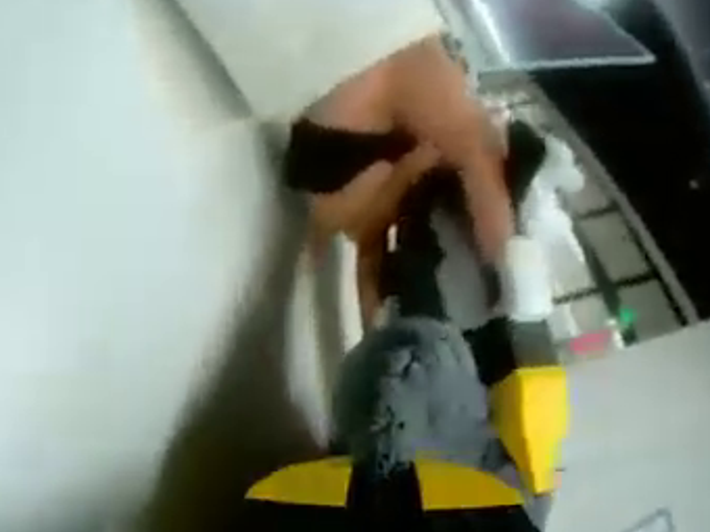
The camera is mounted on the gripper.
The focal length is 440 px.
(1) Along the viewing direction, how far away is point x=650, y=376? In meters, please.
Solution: 2.251m
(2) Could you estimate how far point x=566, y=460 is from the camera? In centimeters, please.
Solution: 223.1cm
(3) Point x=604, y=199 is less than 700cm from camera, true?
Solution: yes
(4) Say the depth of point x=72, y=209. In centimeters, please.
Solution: 9.4cm
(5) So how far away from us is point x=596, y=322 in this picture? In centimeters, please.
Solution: 342.0cm
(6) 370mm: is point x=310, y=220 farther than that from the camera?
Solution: no
